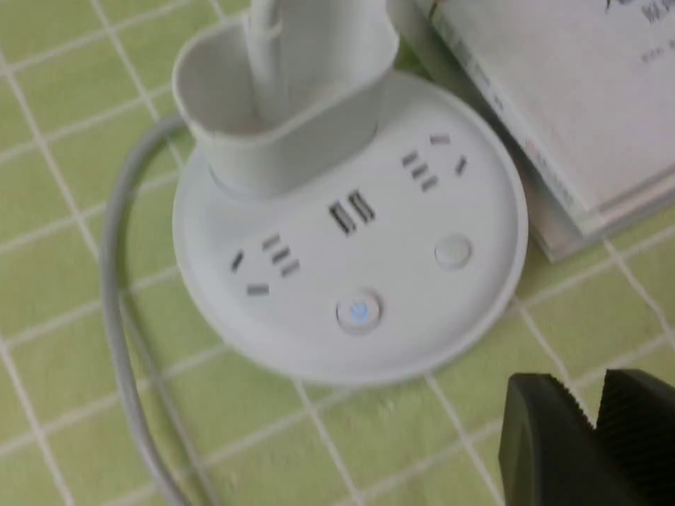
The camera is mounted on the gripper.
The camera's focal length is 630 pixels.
In this image, which is closer: pixel column 496, row 133 or the plain button at column 452, row 251?
The plain button at column 452, row 251.
What distance is the blue light at column 360, row 312 from the camera at in meters?
0.226 m.
Estimate the distance from the camera to pixel column 117, row 339. In meters, please.
0.247 m.
Please compute the straight-line distance between the plain button at column 452, row 251 and pixel column 133, row 455. In meters, please.
0.143 m.
Tell me how far into the scene pixel column 377, row 249 sits, measured from the camera. In meters, please.
0.234 m.
